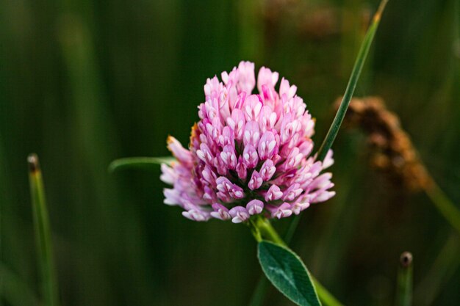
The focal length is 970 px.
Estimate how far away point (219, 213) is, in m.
0.15
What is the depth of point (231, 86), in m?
0.15
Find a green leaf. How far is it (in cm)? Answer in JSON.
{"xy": [139, 163], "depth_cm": 17.0}
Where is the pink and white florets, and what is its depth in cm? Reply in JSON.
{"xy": [247, 153], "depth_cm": 14.5}
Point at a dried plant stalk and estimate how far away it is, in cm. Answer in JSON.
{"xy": [388, 143], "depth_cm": 18.8}
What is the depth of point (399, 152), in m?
0.19
